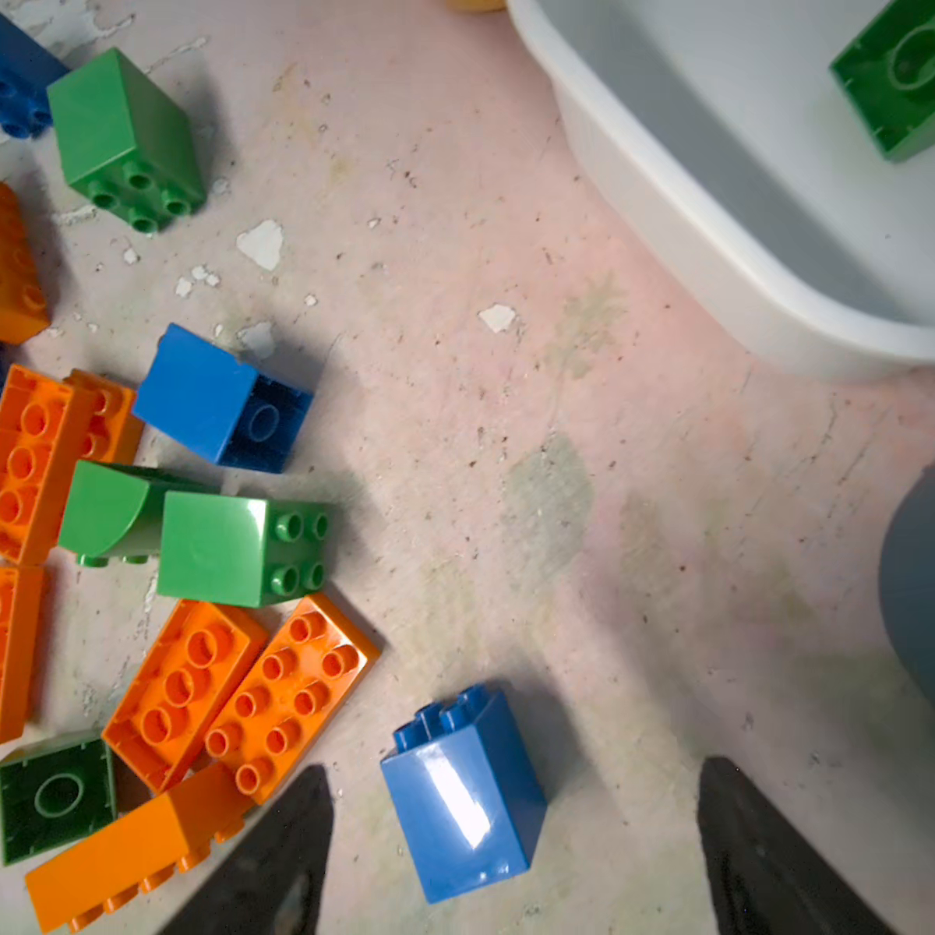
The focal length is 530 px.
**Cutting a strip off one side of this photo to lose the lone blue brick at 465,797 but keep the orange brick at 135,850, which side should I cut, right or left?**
right

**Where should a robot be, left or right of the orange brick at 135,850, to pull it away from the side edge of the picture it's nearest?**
right

